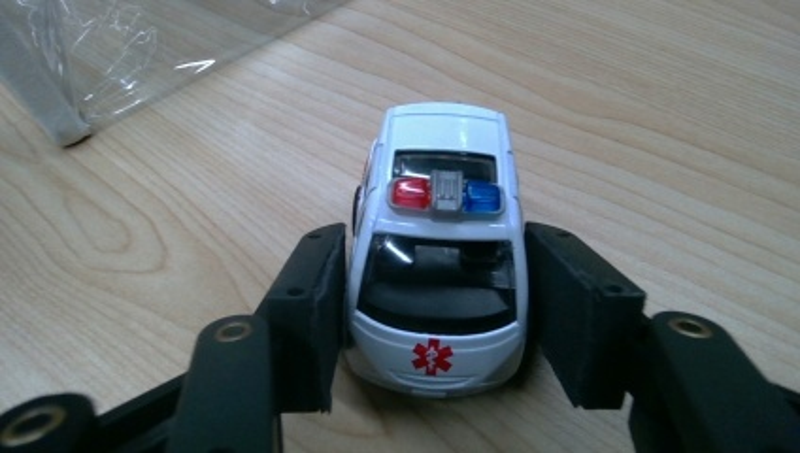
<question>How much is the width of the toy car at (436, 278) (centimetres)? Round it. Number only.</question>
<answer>3</answer>
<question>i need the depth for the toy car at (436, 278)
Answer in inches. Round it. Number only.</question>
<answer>3</answer>
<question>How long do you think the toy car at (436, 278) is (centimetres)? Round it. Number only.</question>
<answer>6</answer>
